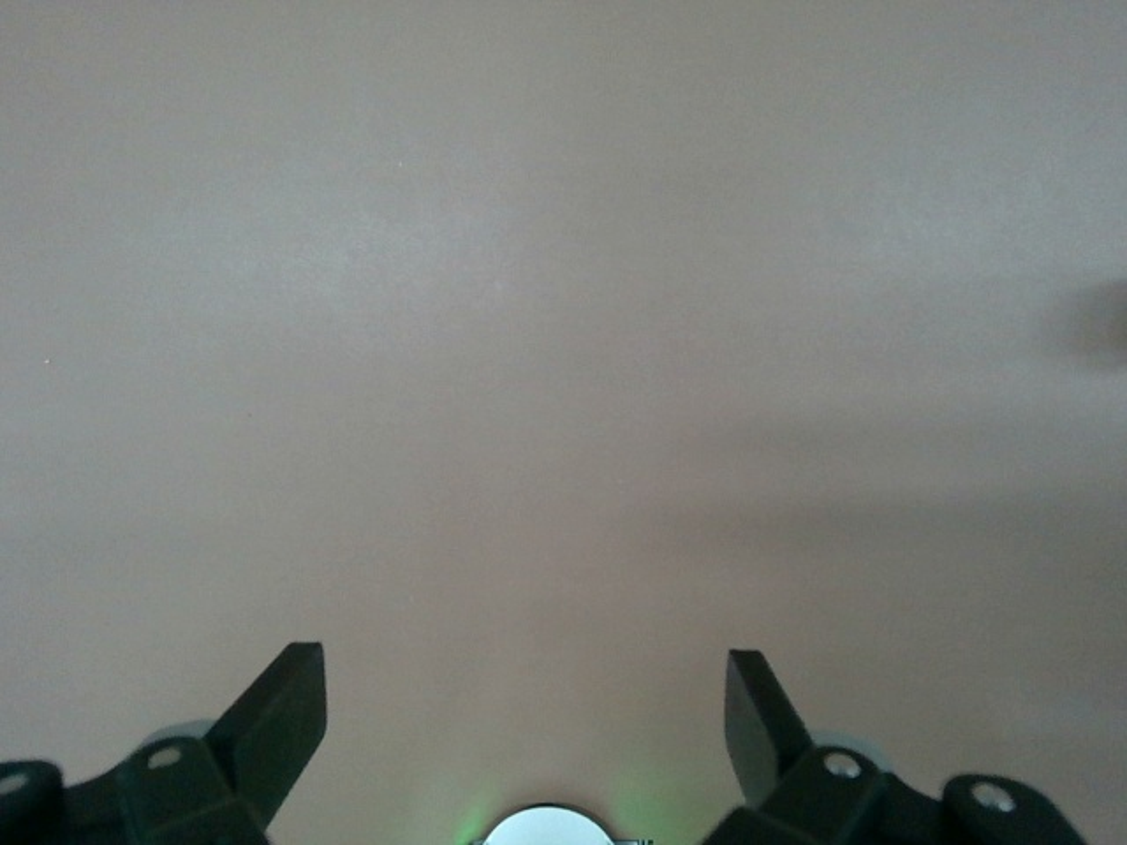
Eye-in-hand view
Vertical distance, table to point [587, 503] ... 0.0 cm
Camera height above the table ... 63.0 cm
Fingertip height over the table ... 47.8 cm
